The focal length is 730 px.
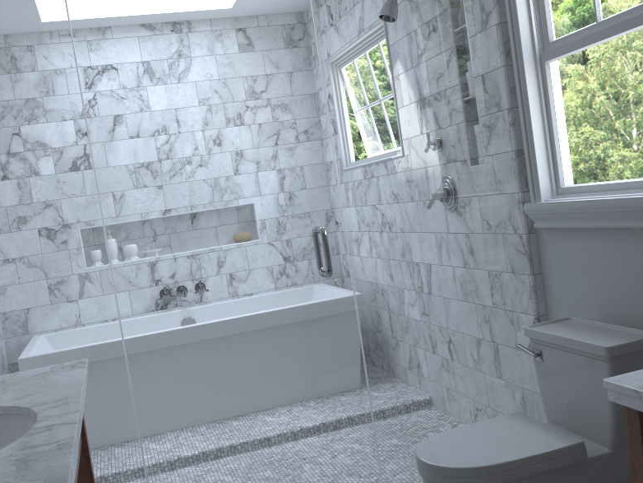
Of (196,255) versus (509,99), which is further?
(196,255)

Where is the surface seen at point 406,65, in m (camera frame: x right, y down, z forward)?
(0.75, -1.55, 6.45)

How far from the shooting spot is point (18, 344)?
6.16 meters

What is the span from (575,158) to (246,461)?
10.9m

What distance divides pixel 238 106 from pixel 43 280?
8.02 feet

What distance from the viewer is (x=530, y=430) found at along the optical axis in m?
2.26

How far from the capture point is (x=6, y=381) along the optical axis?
2.12 m

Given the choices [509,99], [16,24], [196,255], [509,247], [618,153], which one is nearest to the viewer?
[509,99]

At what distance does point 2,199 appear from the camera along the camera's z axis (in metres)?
6.53

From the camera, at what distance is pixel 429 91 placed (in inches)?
245

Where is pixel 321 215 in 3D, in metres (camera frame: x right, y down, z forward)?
(0.00, -0.24, 6.93)

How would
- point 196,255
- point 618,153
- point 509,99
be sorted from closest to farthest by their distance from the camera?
point 509,99 < point 196,255 < point 618,153

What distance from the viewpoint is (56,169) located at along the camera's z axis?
21.8 ft

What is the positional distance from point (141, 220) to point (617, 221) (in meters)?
4.91

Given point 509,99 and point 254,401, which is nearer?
point 509,99

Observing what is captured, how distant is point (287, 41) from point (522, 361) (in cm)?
415

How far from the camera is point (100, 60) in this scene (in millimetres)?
7089

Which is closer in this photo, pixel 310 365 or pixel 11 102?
pixel 310 365

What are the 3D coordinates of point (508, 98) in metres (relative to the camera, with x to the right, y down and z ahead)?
(0.71, -0.55, 2.79)

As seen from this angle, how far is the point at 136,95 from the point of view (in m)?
6.99

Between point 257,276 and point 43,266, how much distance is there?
1.86m

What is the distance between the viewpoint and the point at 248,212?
6.83 metres

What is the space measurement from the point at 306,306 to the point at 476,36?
2700mm
